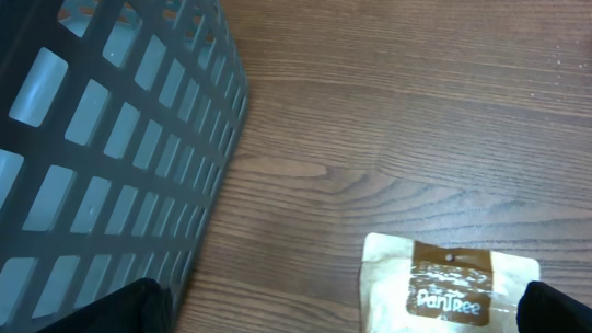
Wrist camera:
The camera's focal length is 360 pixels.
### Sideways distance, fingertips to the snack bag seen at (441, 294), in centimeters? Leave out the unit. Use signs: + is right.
+9.5

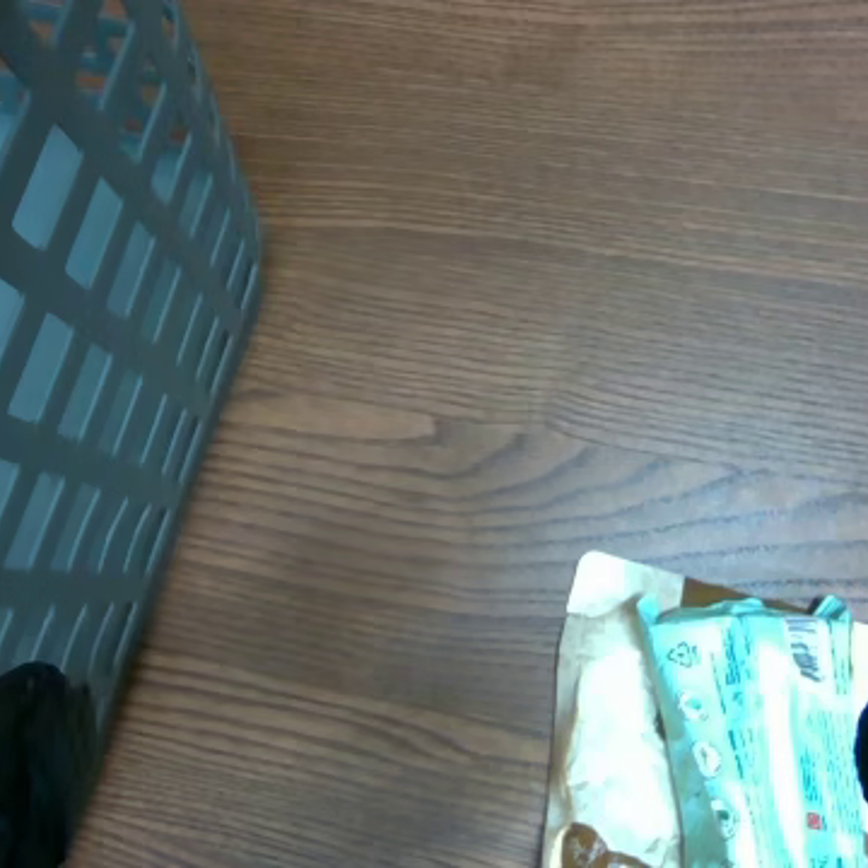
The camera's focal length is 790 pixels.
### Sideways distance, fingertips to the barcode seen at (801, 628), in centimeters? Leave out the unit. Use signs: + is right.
+13.1

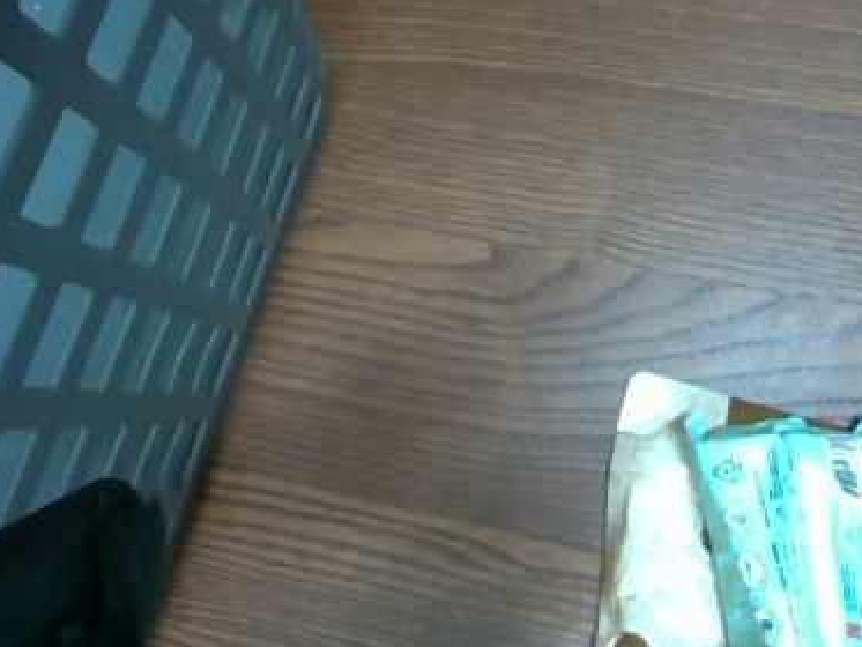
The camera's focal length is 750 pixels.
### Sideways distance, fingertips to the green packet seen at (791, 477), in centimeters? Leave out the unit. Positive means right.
+10.8

